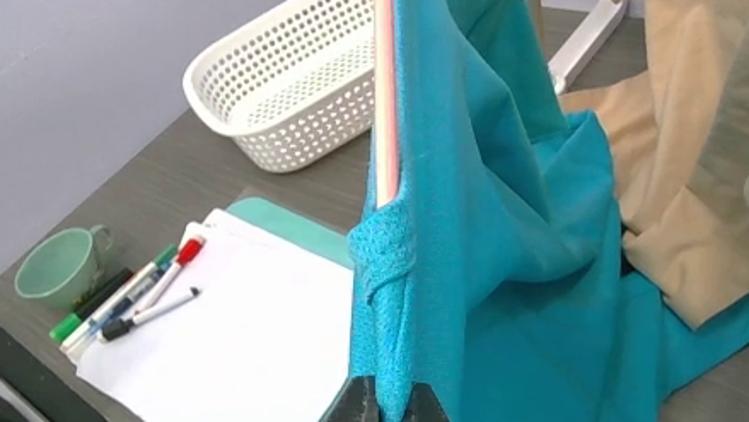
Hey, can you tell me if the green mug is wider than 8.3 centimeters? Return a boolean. True
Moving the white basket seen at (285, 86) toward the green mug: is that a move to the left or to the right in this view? Left
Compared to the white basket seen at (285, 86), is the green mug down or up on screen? Down
